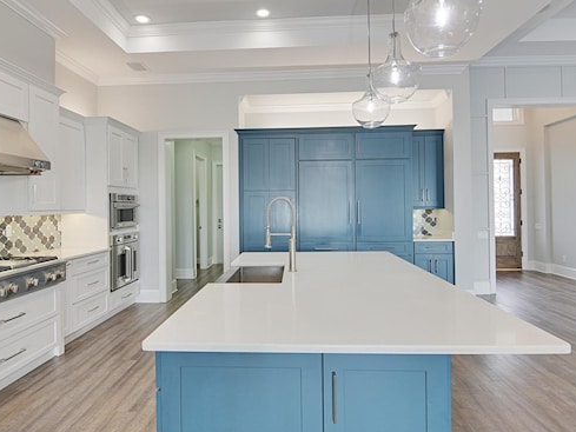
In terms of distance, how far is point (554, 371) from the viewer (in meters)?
3.17

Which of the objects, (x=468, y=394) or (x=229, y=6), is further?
(x=229, y=6)

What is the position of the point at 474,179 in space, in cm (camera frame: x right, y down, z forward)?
(265, -53, 561)

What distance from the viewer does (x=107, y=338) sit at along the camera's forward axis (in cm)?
387

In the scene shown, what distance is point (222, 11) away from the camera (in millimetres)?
4097

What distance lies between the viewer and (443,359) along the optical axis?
1392 millimetres

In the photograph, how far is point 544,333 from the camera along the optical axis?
1.33m

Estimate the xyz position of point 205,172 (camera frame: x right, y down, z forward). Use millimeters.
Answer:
(-1753, -927, 8055)

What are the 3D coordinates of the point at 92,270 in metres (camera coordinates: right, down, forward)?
(-2.10, 0.58, 4.07)

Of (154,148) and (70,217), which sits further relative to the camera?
(154,148)

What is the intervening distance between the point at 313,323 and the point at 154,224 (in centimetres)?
438

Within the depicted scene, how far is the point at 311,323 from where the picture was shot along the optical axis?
4.87ft

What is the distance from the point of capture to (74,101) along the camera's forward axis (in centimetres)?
482

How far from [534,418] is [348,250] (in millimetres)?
2976

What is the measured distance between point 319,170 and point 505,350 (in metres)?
4.19

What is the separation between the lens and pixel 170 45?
14.5 ft

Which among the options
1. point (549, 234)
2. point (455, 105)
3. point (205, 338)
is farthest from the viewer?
point (549, 234)

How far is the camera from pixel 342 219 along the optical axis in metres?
5.25

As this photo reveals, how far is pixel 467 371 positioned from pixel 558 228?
17.0 feet

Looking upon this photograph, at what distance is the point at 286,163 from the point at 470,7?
3537mm

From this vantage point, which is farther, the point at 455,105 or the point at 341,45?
the point at 455,105

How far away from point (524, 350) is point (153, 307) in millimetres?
4676

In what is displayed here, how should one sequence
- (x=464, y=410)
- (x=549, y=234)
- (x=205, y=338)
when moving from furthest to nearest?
(x=549, y=234) > (x=464, y=410) > (x=205, y=338)
